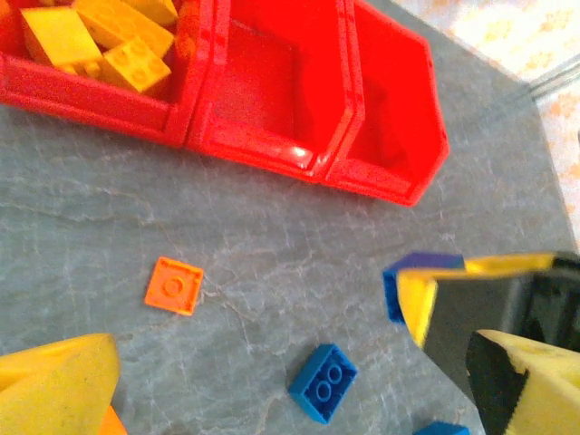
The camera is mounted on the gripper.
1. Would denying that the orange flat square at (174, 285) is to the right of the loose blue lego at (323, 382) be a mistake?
No
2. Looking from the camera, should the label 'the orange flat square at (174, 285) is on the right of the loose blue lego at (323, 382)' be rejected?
Yes
